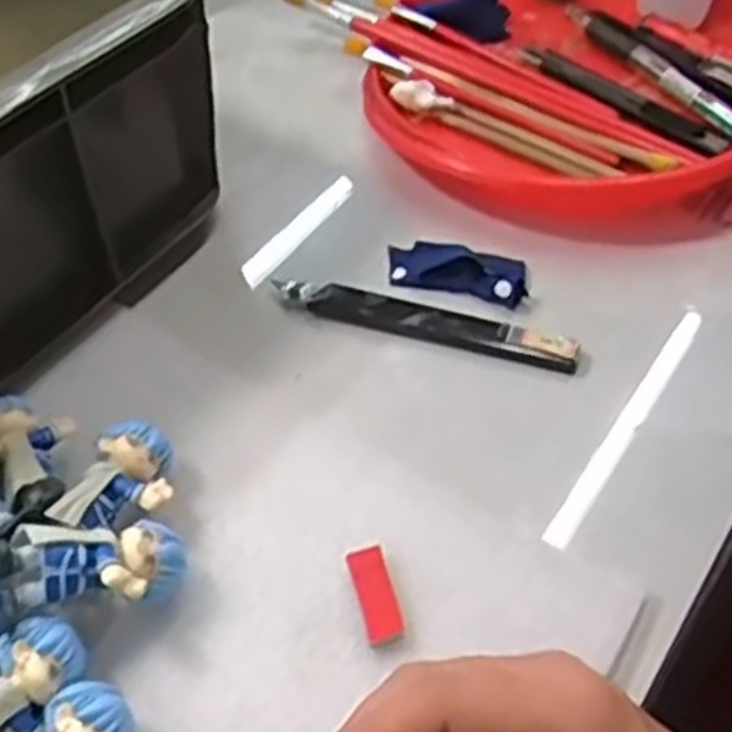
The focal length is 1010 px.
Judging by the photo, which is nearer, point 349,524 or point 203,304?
point 349,524

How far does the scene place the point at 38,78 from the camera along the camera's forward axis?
372 mm

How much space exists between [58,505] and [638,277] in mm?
270

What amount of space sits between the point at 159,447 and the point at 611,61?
34.0cm

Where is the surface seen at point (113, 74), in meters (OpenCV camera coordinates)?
(-0.104, -0.120, 0.419)

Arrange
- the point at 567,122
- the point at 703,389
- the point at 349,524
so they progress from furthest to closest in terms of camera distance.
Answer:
1. the point at 567,122
2. the point at 703,389
3. the point at 349,524

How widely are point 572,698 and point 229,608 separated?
14.2 centimetres

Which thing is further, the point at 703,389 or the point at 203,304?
the point at 203,304

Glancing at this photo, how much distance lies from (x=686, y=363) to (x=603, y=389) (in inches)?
1.49

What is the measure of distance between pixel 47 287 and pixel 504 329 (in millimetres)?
194

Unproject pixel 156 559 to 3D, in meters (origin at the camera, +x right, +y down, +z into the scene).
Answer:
(-0.071, 0.066, 0.355)

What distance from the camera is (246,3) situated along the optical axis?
63.0 cm

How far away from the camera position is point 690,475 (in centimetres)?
40.0

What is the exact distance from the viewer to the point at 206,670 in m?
0.355

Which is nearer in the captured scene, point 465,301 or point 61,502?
point 61,502

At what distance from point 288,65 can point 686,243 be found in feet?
0.859

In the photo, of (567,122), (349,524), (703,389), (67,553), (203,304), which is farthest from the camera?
(567,122)

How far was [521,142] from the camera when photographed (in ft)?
1.722

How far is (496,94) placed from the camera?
0.539m

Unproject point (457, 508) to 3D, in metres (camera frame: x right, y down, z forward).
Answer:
(0.035, 0.054, 0.384)

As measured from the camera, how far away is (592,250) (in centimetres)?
47.9

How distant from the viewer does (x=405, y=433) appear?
0.407m

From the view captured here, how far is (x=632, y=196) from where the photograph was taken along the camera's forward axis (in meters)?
0.472
